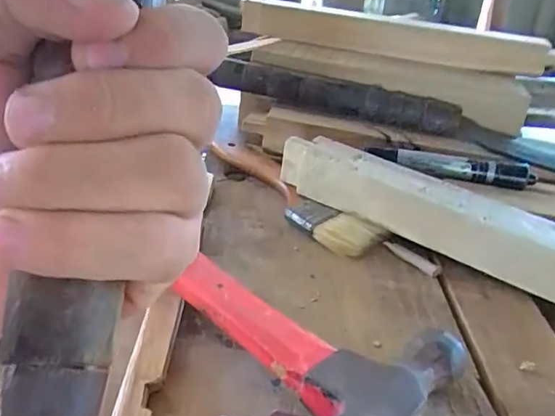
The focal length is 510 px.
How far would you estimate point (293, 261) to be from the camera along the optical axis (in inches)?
13.65

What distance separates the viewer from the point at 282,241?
0.37 m

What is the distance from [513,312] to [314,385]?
0.16 metres

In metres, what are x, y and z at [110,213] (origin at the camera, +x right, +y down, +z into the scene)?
(-0.037, 0.001, 0.113)

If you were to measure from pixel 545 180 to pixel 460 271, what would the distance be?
134 millimetres

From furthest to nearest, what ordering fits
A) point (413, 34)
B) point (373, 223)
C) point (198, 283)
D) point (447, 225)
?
point (413, 34)
point (373, 223)
point (447, 225)
point (198, 283)

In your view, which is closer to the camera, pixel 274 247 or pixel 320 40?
pixel 274 247

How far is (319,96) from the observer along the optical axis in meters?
0.50

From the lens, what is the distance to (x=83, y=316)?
116 mm

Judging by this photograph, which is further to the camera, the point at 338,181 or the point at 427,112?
the point at 427,112

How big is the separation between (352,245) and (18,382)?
266 mm

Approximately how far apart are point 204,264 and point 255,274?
5.3cm

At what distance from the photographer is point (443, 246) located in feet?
1.14

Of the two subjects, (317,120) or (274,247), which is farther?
(317,120)

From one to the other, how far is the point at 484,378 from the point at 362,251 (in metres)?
0.11

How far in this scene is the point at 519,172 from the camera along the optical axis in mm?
406

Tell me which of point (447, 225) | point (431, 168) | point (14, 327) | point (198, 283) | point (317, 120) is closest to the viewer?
point (14, 327)

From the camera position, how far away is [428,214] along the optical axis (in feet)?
1.13

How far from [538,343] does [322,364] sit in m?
0.14

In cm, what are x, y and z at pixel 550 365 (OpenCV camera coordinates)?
(15.1, 8.7, 28.2)

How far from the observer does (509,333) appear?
0.30 metres

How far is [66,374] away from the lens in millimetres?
114

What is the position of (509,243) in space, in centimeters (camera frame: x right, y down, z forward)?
(14.8, 2.3, 32.5)
